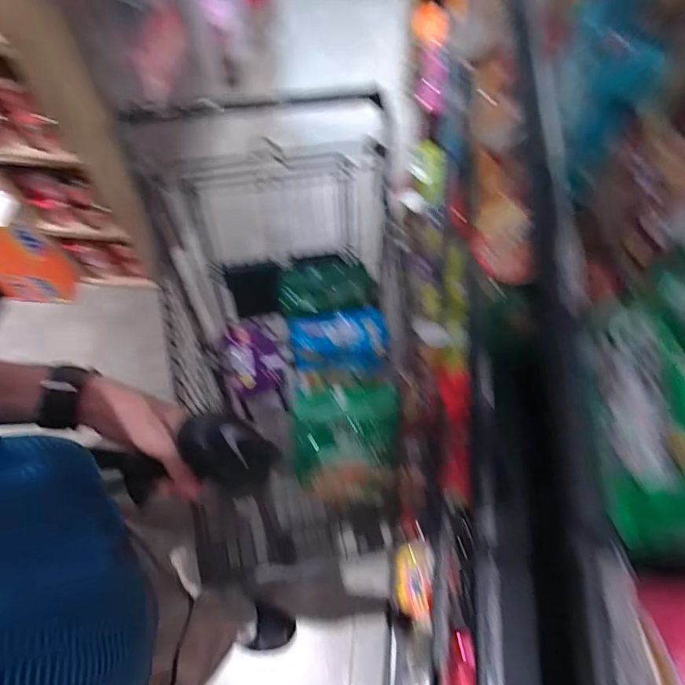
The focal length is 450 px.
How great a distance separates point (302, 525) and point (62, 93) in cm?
122.7

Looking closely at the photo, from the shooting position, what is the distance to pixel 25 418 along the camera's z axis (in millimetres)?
424

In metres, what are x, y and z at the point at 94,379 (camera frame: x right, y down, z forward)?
(-0.237, 0.036, 0.428)

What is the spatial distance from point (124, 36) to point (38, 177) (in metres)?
0.48

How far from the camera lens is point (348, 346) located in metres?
0.85

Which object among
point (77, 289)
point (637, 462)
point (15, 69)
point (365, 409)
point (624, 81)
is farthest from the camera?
point (77, 289)

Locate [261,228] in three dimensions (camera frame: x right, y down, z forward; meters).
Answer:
(-0.302, -0.429, 1.680)

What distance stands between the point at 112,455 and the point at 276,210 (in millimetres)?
1215

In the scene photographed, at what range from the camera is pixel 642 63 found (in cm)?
39.3

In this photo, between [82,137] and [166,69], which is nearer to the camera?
[82,137]

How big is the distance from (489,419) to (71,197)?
129.8cm

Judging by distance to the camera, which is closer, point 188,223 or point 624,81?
point 624,81

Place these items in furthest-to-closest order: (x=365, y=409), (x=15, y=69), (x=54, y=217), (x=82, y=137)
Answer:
1. (x=54, y=217)
2. (x=82, y=137)
3. (x=15, y=69)
4. (x=365, y=409)

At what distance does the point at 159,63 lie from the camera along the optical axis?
4.536 ft

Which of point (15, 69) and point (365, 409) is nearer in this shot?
point (365, 409)

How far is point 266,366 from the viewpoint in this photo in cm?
98.3

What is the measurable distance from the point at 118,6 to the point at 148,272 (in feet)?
2.52

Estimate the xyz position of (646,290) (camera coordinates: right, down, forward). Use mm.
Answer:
(235, -40, 346)

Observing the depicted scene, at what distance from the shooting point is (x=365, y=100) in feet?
2.83

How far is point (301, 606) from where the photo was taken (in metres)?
1.25

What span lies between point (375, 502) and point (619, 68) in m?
1.04

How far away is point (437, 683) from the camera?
79.7cm

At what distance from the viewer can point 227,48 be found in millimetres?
2004
